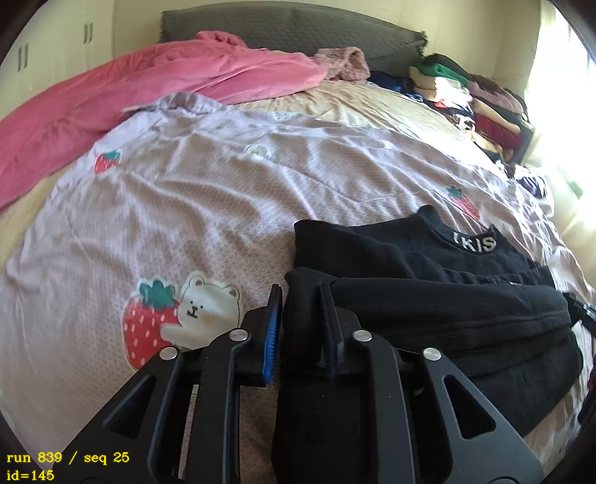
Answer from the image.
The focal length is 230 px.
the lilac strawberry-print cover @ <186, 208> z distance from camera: 7.8 inches
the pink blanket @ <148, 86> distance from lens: 15.0 inches
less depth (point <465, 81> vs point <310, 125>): point <310, 125>
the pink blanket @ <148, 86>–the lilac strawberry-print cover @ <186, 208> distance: 18.4 inches
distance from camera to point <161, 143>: 11.8 inches
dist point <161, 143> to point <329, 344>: 14.8 inches
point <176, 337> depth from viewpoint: 4.9 inches
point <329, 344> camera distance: 3.0 inches
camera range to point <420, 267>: 6.5 inches
